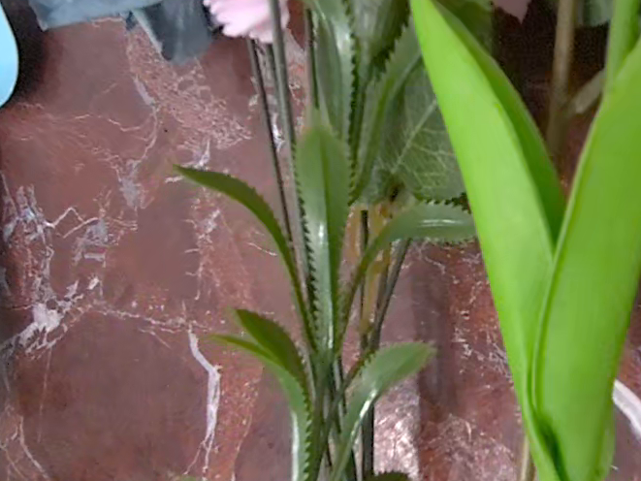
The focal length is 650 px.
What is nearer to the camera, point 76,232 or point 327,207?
point 327,207

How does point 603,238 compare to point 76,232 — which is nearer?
point 603,238

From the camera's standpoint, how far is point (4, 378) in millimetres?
294

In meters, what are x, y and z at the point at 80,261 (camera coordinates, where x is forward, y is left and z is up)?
(0.277, 0.082, -0.008)

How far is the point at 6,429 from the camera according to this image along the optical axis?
29.1cm

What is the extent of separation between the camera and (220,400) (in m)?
0.235

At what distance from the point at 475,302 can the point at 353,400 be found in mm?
54

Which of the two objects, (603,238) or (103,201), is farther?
(103,201)

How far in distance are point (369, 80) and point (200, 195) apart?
11.6cm

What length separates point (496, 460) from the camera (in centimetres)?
17.7

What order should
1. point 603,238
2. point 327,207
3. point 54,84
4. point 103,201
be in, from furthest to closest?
point 54,84, point 103,201, point 327,207, point 603,238

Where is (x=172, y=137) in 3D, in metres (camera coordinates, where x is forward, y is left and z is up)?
(0.258, 0.047, 0.033)

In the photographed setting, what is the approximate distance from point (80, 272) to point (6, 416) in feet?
0.203

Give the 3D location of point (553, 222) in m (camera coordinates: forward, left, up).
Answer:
(0.119, -0.044, 0.003)

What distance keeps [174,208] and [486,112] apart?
15.4cm

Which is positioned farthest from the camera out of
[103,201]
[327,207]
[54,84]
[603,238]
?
[54,84]

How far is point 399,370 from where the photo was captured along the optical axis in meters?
0.142

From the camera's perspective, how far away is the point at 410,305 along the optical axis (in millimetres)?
197

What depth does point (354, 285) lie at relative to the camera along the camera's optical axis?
0.499 ft

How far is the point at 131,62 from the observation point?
27.3cm

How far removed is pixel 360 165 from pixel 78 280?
0.163 meters

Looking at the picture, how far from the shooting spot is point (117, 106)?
0.274m

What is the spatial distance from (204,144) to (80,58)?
0.228ft
